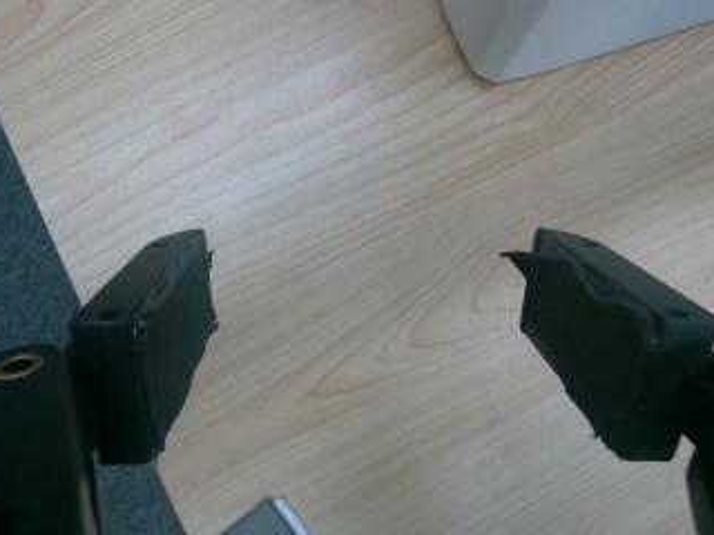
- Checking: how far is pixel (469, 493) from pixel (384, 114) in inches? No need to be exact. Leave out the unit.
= 7
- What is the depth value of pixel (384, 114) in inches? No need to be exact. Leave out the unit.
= 9
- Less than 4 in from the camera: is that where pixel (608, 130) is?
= no
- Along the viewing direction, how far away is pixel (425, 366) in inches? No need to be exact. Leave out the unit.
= 8
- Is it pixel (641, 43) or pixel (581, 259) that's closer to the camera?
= pixel (581, 259)
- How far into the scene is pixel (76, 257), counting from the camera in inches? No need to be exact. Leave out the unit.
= 8
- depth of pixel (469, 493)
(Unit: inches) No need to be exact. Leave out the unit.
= 8
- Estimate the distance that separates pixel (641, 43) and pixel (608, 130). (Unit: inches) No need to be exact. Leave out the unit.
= 2
